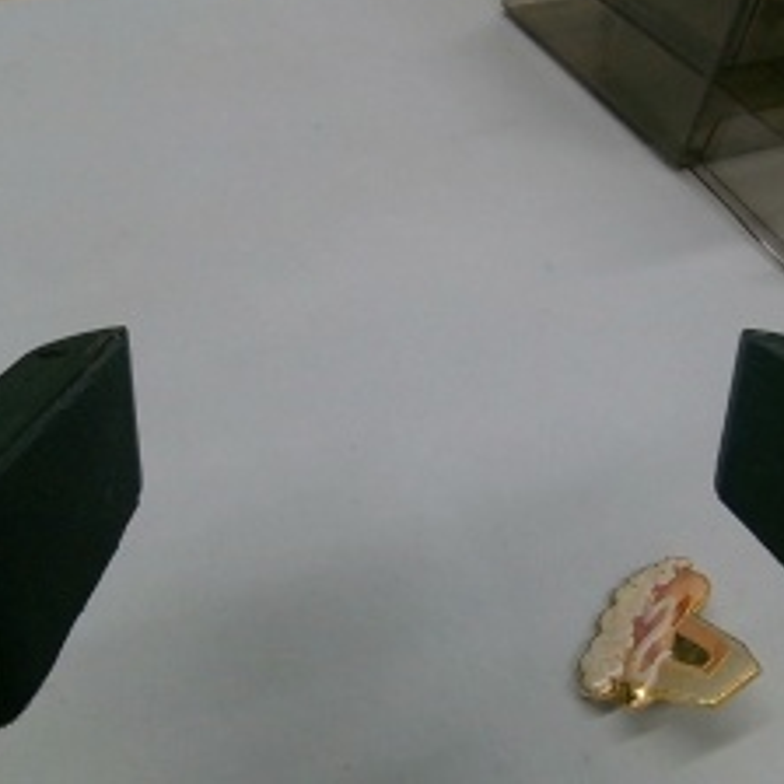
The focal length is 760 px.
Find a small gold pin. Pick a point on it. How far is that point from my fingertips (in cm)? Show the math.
Where the fingertips would meet: at (450, 407), depth ≈ 11.2 cm
Small gold pin: at (663, 656), depth ≈ 15.1 cm
Forward = object depth - fingertip depth = 15.1 - 11.2 = 3.9 cm
Right of the fingertips ≈ 4.6 cm
Down from the fingertips ≈ 5.2 cm
Distance = √(forward² + right² + down²) = √(3.9² + 4.6² + 5.2²) = 8.0 cm
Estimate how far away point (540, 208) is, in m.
0.26
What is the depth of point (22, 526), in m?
0.07
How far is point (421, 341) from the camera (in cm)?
21.6
